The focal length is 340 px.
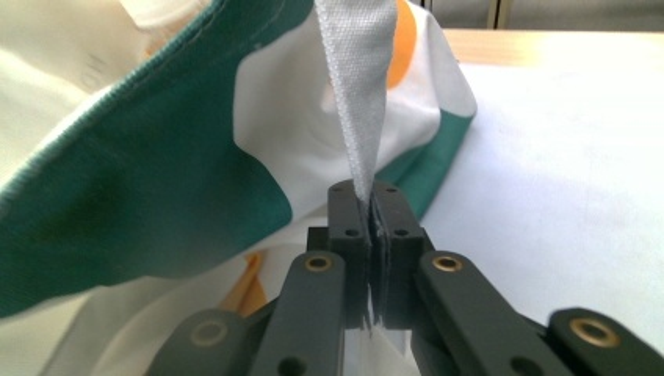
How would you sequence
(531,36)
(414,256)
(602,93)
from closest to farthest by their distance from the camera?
(414,256) → (602,93) → (531,36)

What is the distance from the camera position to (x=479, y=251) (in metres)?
0.208

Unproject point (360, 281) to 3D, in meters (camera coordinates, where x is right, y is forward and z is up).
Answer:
(0.007, 0.082, -0.022)

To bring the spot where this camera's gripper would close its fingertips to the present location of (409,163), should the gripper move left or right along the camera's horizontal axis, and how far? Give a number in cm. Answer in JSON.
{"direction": "right", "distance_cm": 4.2}

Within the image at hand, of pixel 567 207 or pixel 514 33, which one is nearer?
pixel 567 207

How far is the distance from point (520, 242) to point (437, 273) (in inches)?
6.57

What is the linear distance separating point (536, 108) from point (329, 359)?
28.6 centimetres

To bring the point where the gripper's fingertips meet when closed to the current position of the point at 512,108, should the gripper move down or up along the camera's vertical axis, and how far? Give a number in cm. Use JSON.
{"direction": "up", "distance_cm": 7.0}

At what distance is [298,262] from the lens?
7.2cm

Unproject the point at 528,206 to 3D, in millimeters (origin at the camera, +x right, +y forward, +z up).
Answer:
(127, 218, -12)

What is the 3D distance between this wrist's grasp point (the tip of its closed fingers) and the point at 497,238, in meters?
0.138

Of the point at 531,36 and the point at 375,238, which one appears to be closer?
the point at 375,238

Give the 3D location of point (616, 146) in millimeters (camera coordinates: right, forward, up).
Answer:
(193, 229, 28)

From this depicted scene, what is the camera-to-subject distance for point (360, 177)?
0.330 feet

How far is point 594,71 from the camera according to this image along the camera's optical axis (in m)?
0.306

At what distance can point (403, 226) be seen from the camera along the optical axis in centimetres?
8.3

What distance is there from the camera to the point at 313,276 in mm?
67

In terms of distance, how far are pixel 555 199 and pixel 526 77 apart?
5.12 inches

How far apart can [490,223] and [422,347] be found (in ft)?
0.544

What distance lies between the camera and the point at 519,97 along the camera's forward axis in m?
0.279

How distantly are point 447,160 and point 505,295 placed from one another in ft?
0.311

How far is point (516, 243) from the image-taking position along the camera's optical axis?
0.205m

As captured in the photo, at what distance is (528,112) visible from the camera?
0.876 feet

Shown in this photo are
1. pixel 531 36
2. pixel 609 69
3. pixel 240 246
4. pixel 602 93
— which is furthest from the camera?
pixel 531 36

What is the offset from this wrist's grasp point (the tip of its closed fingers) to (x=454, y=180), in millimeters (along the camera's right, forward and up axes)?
(80, 131, 11)

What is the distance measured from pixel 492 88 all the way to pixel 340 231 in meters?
0.271
